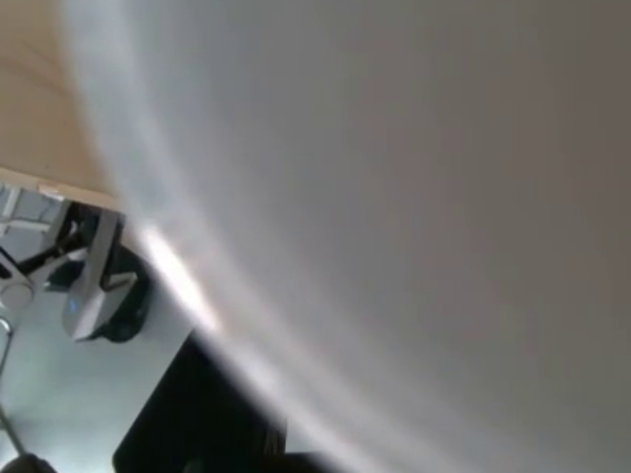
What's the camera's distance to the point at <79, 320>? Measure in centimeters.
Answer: 177.0 centimeters.
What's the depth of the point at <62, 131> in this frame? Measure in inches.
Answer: 28.1 inches.
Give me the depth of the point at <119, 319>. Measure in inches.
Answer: 73.8 inches.
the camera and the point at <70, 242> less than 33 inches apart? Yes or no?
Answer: No.
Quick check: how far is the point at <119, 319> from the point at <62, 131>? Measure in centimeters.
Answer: 127.8 centimeters.
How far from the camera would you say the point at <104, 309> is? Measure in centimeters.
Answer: 181.2 centimeters.
